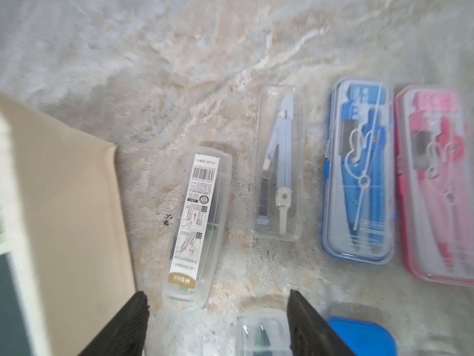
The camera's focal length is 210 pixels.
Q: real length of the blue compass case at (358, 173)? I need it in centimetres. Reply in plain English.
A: In the real world, the longest dimension of the blue compass case at (358, 173) is about 15.5 cm.
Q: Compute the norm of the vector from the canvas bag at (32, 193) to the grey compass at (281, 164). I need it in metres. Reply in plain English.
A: The straight-line distance between the canvas bag at (32, 193) and the grey compass at (281, 164) is 0.194 m.
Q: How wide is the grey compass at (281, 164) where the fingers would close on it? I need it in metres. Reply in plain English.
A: From the image, the width of the grey compass at (281, 164) is estimated at 0.044 m.
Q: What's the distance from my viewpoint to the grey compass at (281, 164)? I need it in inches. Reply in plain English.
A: The range from the camera to the grey compass at (281, 164) is 8.1 in.
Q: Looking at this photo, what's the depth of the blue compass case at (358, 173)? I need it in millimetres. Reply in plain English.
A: Measured from the camera, the blue compass case at (358, 173) is 179 mm away.
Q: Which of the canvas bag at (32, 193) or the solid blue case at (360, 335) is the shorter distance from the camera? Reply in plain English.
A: Of the canvas bag at (32, 193) and the solid blue case at (360, 335), the lower depth value goes to the canvas bag.
